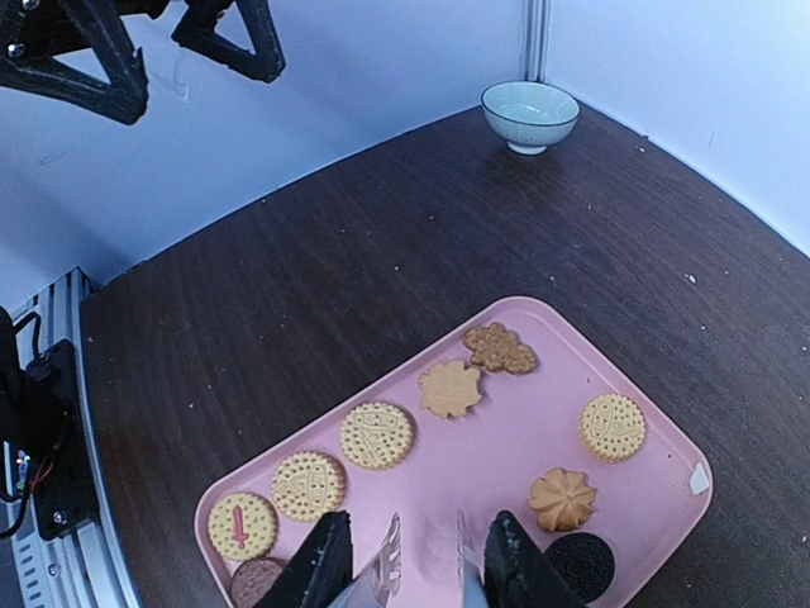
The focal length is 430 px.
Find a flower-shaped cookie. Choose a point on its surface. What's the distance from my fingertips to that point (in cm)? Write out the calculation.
Where the fingertips would meet: at (418, 531), depth ≈ 9.2 cm
Flower-shaped cookie: at (448, 386), depth ≈ 28.6 cm
Ahead = object depth - fingertip depth = 28.6 - 9.2 = 19.4 cm
Right of the fingertips ≈ 2.4 cm
Down from the fingertips ≈ 0.3 cm
Straight-line distance = sqrt(ahead^2 + right^2 + down^2) = sqrt(19.4^2 + 2.4^2 + 0.3^2) = 19.6 cm
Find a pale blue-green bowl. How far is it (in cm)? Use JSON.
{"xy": [544, 107], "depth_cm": 45.8}
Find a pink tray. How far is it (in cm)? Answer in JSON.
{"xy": [476, 462], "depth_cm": 26.4}
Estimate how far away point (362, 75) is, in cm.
47.9
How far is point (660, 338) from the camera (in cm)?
31.0
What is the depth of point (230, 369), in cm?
32.4
